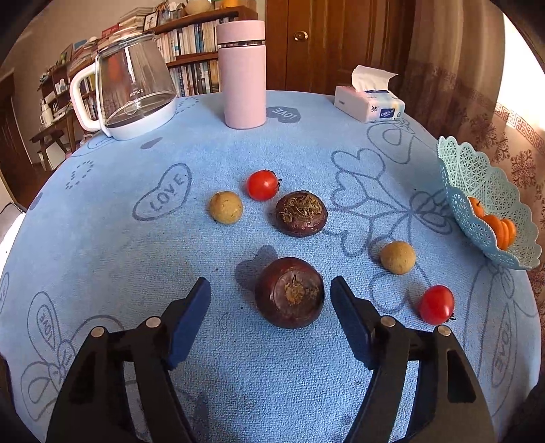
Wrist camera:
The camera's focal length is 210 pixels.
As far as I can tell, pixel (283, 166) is 8 inches from the camera.
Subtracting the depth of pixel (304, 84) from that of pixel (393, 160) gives -31 inches.
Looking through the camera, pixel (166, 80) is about 11 inches away.
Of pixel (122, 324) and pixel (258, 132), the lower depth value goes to pixel (122, 324).
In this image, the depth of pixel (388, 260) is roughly 5 inches.
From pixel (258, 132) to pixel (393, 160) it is 7 inches.
